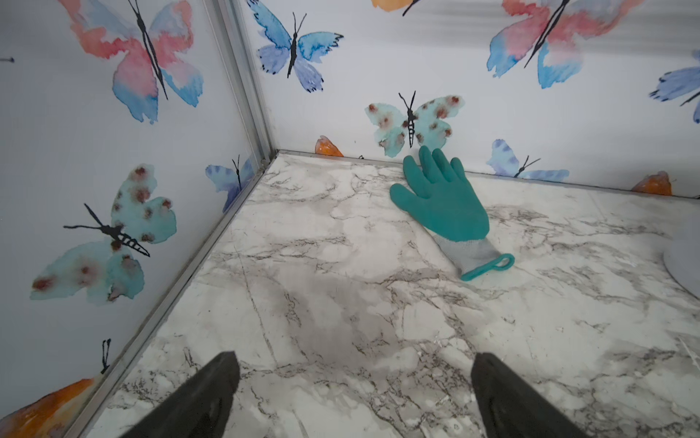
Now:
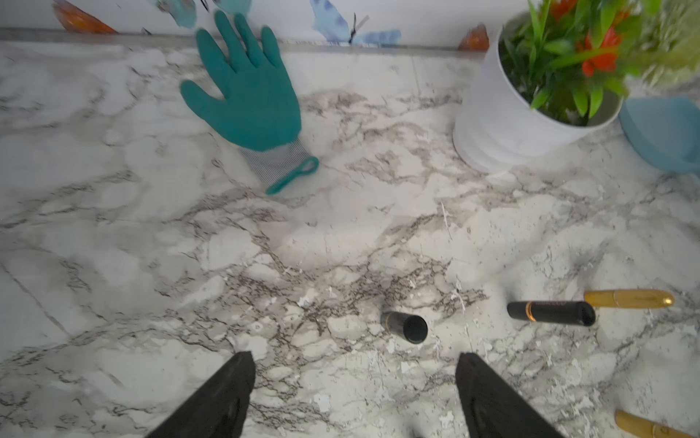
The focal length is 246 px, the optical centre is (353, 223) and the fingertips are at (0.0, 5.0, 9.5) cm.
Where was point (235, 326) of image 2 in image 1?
[430, 415]
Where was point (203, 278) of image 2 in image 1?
[397, 345]
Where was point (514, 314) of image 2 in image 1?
out of view
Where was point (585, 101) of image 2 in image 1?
out of view
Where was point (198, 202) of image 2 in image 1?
[395, 273]
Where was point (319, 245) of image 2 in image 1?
[521, 346]
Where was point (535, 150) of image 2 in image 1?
out of view
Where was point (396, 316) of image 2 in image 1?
out of view
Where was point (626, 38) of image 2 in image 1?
out of view
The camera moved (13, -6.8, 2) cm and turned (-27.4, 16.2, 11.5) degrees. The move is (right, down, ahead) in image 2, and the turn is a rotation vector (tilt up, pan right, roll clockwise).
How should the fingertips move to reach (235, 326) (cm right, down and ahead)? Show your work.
Match in image 1: (430, 415)
Lens distortion: small
With the camera's turn undone = (430, 415) rotated by (27.4, -16.2, -11.5) degrees = (368, 256)
Parallax in x = 368 - 235 = 133 px
Pixels from centre = 368 - 353 = 15 px
Depth = (focal length · move right - pixels from centre · move ahead) / parallax = (246 · 13 - 15 · 2) / 133 = (3198 - 30) / 133 = 3168 / 133 = 23.8 cm
Right of the camera ≈ -11.4 cm
Down from the camera ≈ 9.4 cm
Offset = (right, down, depth) - fingertips = (-11.4, 9.4, 23.8) - (0.0, 5.0, 9.5) = (-11.4, 4.4, 14.3) cm
Is that point where the fingertips would close? no
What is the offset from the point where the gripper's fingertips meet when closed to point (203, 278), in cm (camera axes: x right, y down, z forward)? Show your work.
Match in image 1: (397, 345)
Lens distortion: small
With the camera's turn undone = (397, 345) rotated by (27.4, -16.2, -11.5) degrees = (335, 215)
Parallax in x = 335 - 203 = 132 px
Pixels from centre = 335 - 353 = -18 px
Depth = (focal length · move right - pixels from centre · move ahead) / parallax = (246 · 13 - (-18) · 2) / 132 = (3198 - (-36)) / 132 = 3234 / 132 = 24.5 cm
Right of the camera ≈ -15.0 cm
Down from the camera ≈ 5.2 cm
Offset = (right, down, depth) - fingertips = (-15.0, 5.2, 24.5) - (0.0, 5.0, 9.5) = (-15.0, 0.2, 15.0) cm
Is that point where the fingertips would close? no
